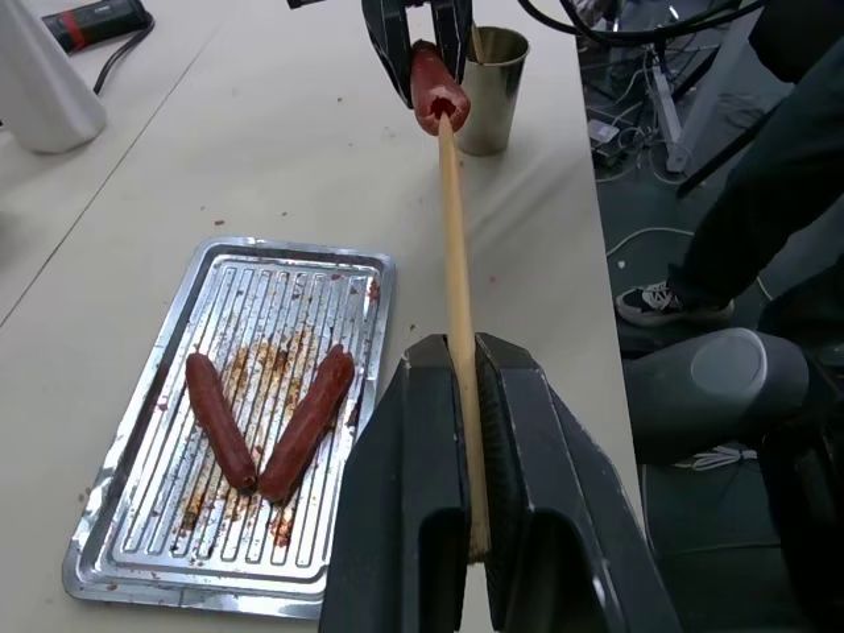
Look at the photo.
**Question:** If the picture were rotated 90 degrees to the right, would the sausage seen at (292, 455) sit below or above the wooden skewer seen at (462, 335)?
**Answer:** above

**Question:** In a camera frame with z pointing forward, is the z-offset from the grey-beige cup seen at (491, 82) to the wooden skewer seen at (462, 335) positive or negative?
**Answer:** negative

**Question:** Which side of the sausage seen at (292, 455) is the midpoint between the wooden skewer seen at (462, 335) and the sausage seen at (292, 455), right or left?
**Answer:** right

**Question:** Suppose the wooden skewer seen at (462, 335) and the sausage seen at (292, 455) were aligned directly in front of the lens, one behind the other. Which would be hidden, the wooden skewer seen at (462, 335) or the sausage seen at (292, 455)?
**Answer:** the sausage

